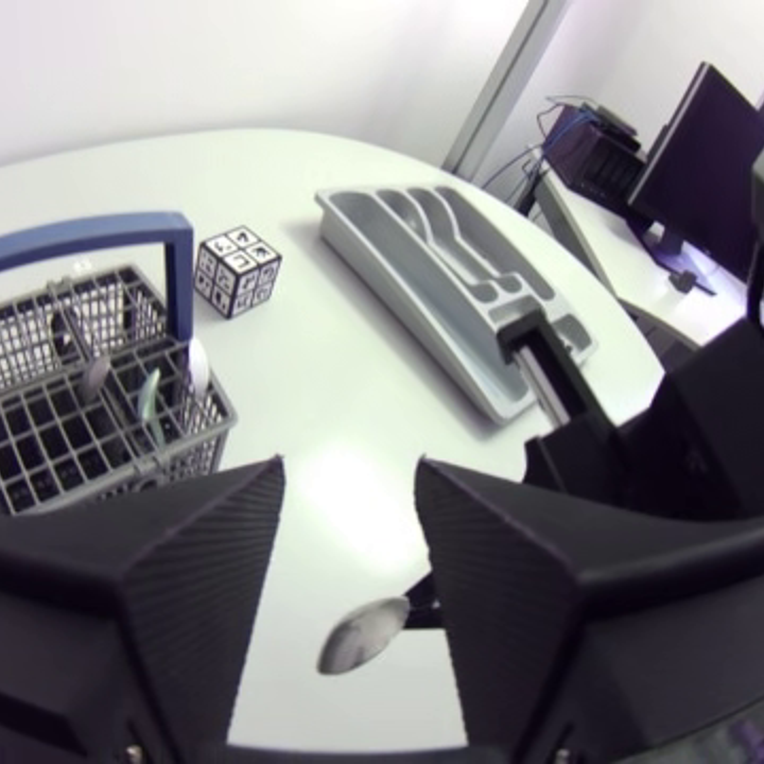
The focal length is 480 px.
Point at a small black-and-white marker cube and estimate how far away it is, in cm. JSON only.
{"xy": [238, 270], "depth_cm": 43.7}
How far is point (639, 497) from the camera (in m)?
0.121
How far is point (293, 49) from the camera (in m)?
0.735
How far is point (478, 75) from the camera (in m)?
1.124
